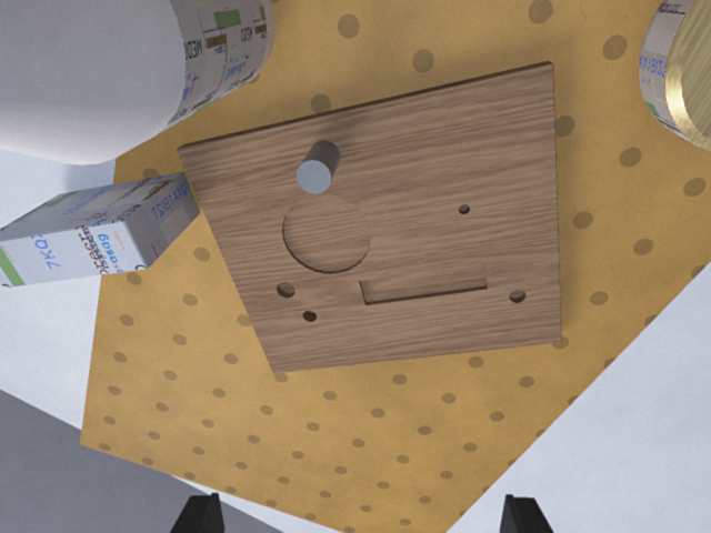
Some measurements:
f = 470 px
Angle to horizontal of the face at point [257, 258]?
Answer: 0°
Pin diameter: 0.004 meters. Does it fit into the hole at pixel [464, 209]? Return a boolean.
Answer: true
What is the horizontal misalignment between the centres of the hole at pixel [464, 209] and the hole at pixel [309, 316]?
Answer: 0.118 meters
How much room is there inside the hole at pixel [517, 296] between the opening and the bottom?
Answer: 0.005 meters
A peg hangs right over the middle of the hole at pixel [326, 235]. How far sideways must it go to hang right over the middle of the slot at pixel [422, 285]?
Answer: 0.064 meters
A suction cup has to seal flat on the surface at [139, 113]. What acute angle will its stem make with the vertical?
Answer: 63°
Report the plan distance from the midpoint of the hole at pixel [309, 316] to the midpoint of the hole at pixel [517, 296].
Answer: 0.127 meters
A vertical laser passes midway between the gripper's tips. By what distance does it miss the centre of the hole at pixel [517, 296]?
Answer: 0.083 meters
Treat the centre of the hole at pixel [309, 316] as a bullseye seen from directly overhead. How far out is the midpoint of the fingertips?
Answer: 0.074 meters
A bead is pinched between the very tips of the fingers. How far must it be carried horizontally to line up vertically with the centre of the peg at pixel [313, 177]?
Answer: 0.060 meters
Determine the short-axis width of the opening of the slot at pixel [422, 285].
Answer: 0.018 meters
